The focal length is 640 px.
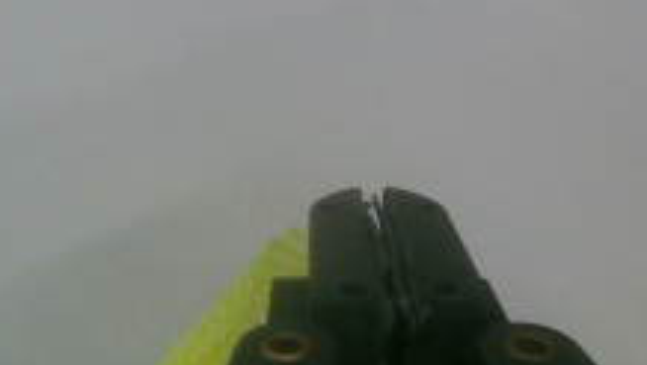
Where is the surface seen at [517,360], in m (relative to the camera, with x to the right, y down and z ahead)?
(0.021, 0.019, 0.070)

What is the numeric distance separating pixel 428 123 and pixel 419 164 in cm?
1.7

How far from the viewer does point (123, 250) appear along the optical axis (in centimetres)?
16.5

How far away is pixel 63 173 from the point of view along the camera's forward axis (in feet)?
0.575

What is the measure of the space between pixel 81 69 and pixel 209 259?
7.6 centimetres

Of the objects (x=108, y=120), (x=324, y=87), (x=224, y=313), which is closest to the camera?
(x=224, y=313)

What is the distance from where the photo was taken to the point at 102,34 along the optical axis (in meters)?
0.206

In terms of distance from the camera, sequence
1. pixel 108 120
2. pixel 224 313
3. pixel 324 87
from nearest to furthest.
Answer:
pixel 224 313 < pixel 108 120 < pixel 324 87

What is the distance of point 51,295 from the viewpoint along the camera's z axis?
0.511ft

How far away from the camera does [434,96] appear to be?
214 millimetres

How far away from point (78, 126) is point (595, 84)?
6.83 inches

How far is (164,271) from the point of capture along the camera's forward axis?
0.538ft

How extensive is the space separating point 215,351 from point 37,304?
4.5 centimetres

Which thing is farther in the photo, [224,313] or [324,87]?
[324,87]

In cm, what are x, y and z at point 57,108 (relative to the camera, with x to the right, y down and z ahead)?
(-7.8, -2.2, 18.7)

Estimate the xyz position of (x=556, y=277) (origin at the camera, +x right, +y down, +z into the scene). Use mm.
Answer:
(66, 27, 182)

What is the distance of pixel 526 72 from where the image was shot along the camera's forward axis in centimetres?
22.7

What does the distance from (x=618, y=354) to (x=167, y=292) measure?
4.74 inches

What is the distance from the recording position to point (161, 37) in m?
0.209

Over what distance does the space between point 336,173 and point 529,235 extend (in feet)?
0.194

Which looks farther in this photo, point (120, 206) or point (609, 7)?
point (609, 7)

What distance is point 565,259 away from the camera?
186 mm

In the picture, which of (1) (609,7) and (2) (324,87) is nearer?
(2) (324,87)
